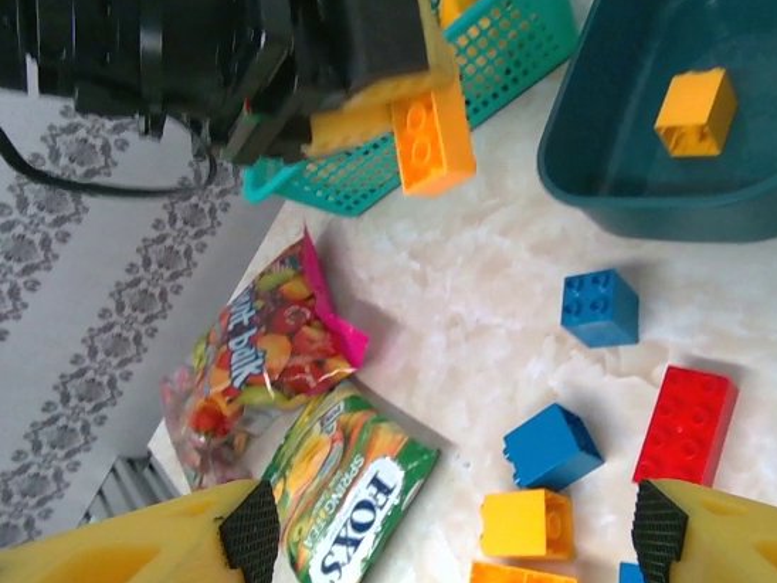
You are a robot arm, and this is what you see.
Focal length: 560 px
left or right: which way does the small red plastic lego brick at x=695, y=404 go to reach the blue lego at x=549, y=450?
=> left
Does the yellow brick at x=695, y=119 have to shift right or left so it's in the horizontal middle of the photo?
=> left
Which direction on screen, down or up, brings the small red plastic lego brick at x=695, y=404 to the yellow brick at x=695, y=119?
=> up
